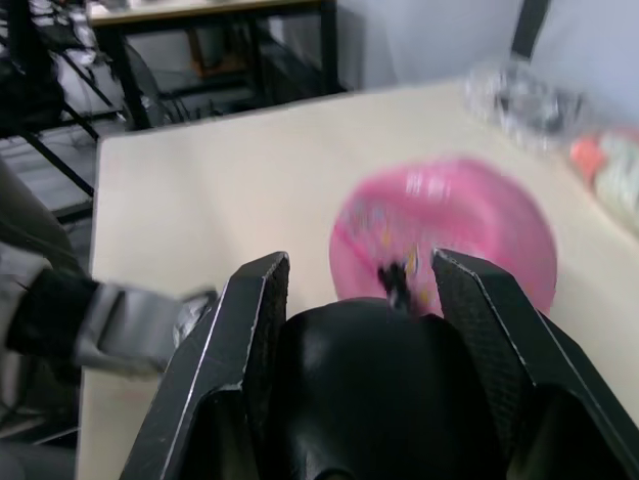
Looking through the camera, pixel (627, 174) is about 46 centimetres away.
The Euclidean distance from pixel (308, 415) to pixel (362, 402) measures 1 centimetre.
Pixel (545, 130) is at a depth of 58 centimetres.
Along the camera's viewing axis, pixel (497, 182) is 28 centimetres out.
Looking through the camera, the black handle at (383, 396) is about 7 centimetres away.
